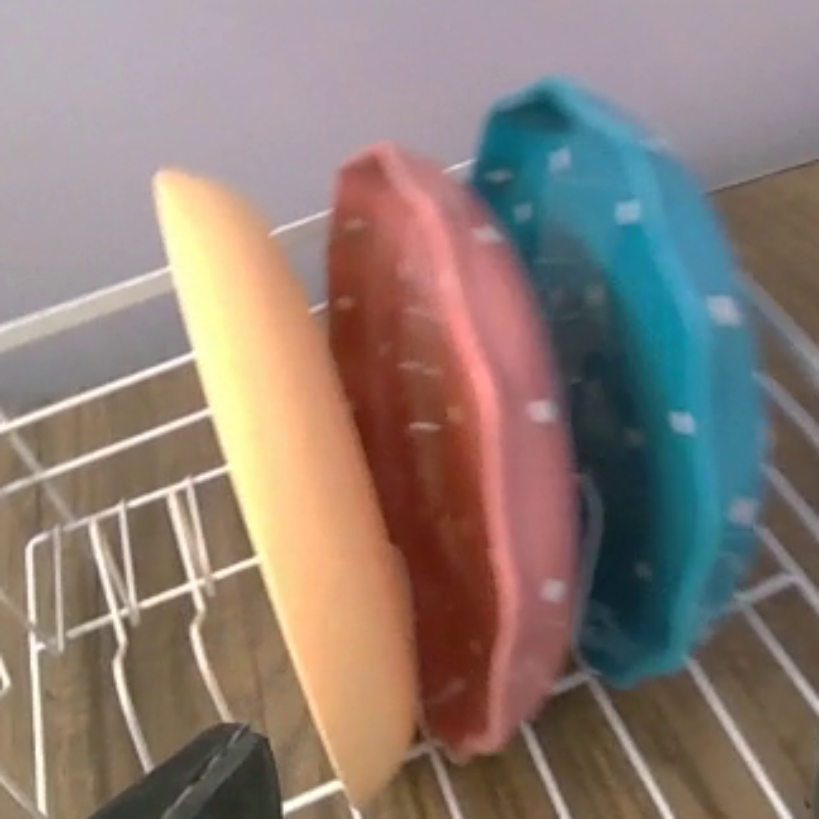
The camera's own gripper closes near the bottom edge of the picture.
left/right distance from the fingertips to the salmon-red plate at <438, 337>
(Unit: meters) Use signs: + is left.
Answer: 0.026
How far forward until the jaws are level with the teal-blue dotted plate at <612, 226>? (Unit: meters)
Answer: 0.222
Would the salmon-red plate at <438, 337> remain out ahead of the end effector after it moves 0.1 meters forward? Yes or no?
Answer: Yes
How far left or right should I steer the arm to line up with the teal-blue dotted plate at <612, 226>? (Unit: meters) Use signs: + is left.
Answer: -0.022
